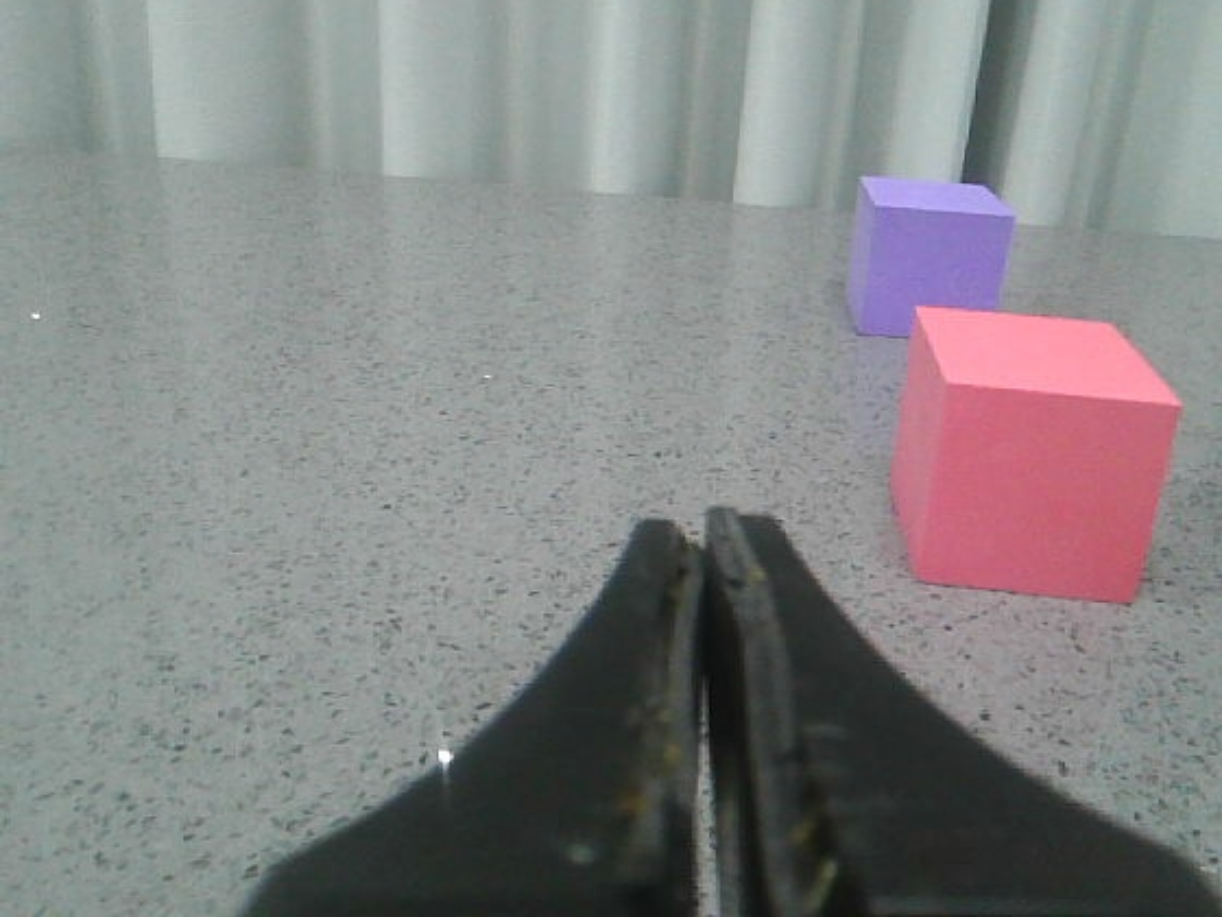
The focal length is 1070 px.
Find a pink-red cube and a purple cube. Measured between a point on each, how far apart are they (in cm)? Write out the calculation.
Pink-red cube: at (1035, 426), depth: about 27.6 cm
Purple cube: at (928, 239), depth: about 46.6 cm
Gap in the image plane: about 6.8 cm
Depth gap = 46.6 - 27.6 = 19.0 cm
Straight-line distance = sqrt(gap in the image plane^2 + depth gap^2) = sqrt(6.8^2 + 19.0^2) = 20.2 cm
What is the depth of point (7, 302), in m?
0.440
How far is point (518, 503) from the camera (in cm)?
31.8
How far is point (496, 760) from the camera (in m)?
0.070
